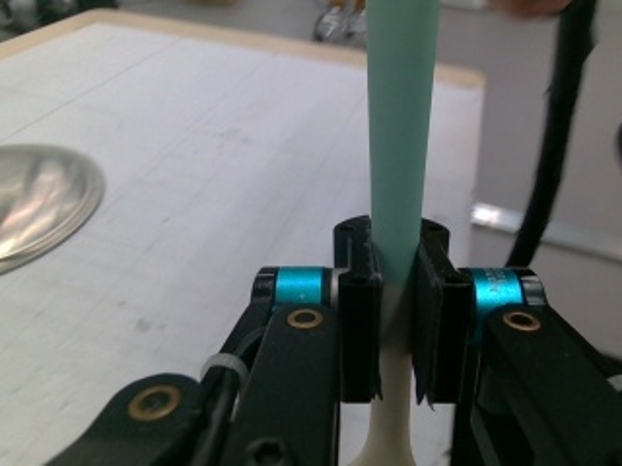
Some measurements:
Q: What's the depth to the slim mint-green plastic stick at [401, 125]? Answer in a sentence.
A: From the lens, the slim mint-green plastic stick at [401, 125] is about 75 mm away.
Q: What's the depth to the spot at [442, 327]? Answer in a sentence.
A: From the lens, the spot at [442, 327] is about 77 mm away.
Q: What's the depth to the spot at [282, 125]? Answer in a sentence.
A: From the lens, the spot at [282, 125] is about 383 mm away.
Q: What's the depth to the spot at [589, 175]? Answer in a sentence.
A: From the lens, the spot at [589, 175] is about 1523 mm away.
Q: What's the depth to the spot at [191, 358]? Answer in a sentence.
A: From the lens, the spot at [191, 358] is about 212 mm away.
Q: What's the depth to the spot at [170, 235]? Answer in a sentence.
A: From the lens, the spot at [170, 235] is about 277 mm away.
